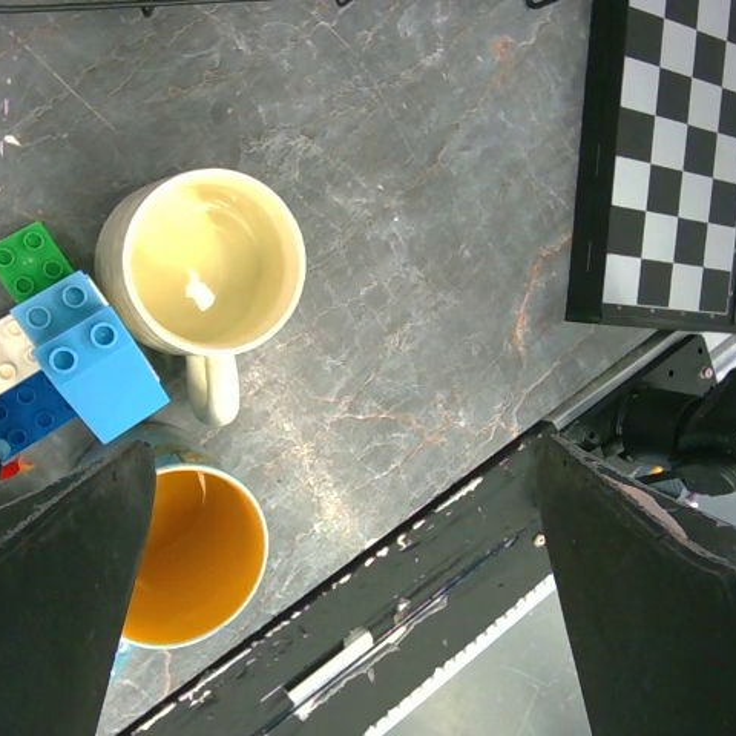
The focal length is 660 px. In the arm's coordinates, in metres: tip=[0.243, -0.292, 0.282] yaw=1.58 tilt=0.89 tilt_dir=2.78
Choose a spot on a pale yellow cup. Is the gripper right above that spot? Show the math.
Pale yellow cup: at (203, 241)
Spot straight below the gripper: (155, 373)
Error right in the picture ≈ 0.029 m
Error up in the picture ≈ 0.078 m
Picture right, in the arm's axes = (cos(yaw), sin(yaw)) = (cos(1.58), sin(1.58)) = (-0.009, 1.000)
Picture up, in the arm's axes = (-sin(yaw), cos(yaw)) = (-1.000, -0.009)
Move = error right × picture right + error up × picture up = 0.029 × (-0.009, 1.000) + 0.078 × (-1.000, -0.009) = (-0.078, 0.028) m
Goal = tip + move = (0.243, -0.292) + (-0.078, 0.028) = (0.165, -0.264) m
Distance to move = √((-0.078)² + 0.028²) = 0.083 m
Lined up (within 0.02 m)? 0.083 ≥ 0.02, so no
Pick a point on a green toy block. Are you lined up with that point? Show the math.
Green toy block: at (26, 261)
Spot straight below the gripper: (155, 373)
Error right in the picture ≈ -0.066 m
Error up in the picture ≈ 0.061 m
Picture right, in the arm's axes = (cos(yaw), sin(yaw)) = (cos(1.58), sin(1.58)) = (-0.009, 1.000)
Picture up, in the arm's axes = (-sin(yaw), cos(yaw)) = (-1.000, -0.009)
Move = error right × picture right + error up × picture up = -0.066 × (-0.009, 1.000) + 0.061 × (-1.000, -0.009) = (-0.060, -0.067) m
Goal = tip + move = (0.243, -0.292) + (-0.060, -0.067) = (0.183, -0.359) m
Distance to move = √((-0.060)² + (-0.067)²) = 0.090 m
Lined up (within 0.02 m)? 0.090 ≥ 0.02, so no
